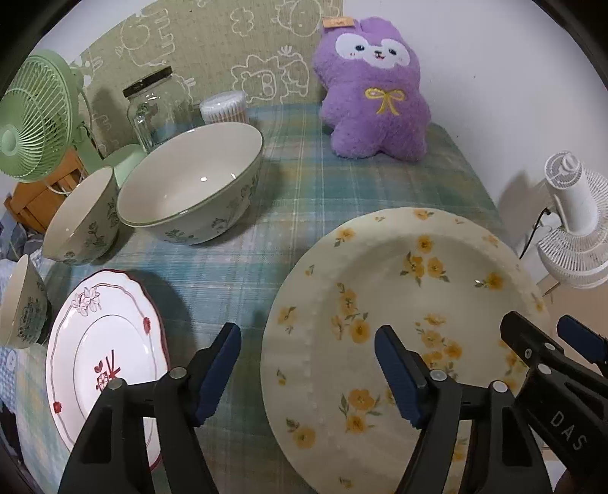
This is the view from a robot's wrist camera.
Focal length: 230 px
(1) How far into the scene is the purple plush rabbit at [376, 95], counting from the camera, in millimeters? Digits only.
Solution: 189
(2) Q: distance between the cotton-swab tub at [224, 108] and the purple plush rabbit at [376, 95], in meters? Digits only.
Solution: 0.165
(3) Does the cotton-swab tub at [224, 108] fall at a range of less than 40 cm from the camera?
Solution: Yes
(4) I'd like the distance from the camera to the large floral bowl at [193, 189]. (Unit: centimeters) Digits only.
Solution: 18.9
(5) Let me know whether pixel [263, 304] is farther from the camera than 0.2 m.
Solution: No
